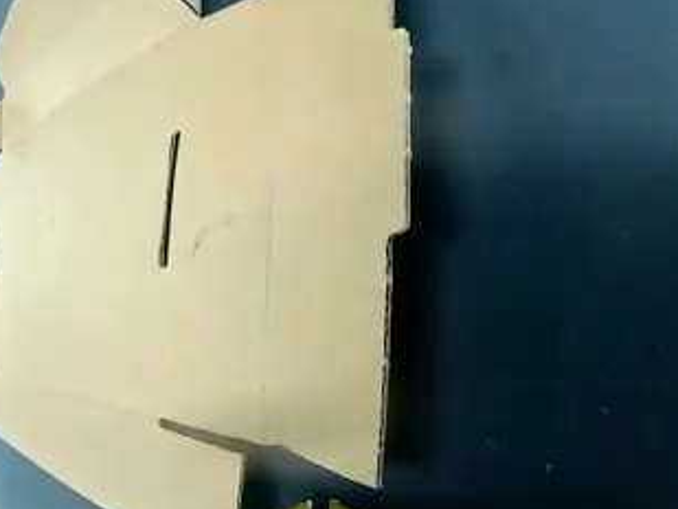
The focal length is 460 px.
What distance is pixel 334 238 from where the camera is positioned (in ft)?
0.350

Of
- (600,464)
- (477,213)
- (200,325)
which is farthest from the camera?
(200,325)

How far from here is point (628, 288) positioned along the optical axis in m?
0.077

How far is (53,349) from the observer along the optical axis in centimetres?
17.5

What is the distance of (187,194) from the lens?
0.452ft

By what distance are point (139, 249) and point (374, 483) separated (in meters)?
0.108

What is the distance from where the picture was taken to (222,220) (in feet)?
0.422

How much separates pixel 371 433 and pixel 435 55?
89 millimetres

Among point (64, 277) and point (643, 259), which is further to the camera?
point (64, 277)

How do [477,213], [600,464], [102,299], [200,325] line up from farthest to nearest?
[102,299] > [200,325] > [477,213] > [600,464]

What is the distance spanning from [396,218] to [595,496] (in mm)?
71

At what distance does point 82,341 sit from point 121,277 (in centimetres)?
3.8

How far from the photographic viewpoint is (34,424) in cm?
17.8

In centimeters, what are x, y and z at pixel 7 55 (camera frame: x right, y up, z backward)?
(-25.2, 17.3, -27.2)

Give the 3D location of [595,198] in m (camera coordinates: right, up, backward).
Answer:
(0.051, 0.013, -0.083)

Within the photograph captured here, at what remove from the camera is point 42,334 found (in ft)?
0.598

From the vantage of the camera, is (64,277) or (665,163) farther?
(64,277)

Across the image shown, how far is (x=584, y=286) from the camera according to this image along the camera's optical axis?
3.20 inches

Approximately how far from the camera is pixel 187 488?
117mm

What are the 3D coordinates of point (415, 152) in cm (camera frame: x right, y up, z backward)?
(1.7, 2.4, -10.3)

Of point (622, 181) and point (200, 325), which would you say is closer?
point (622, 181)

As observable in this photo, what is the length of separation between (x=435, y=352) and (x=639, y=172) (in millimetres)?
58

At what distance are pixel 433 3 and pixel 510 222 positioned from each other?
0.062 meters
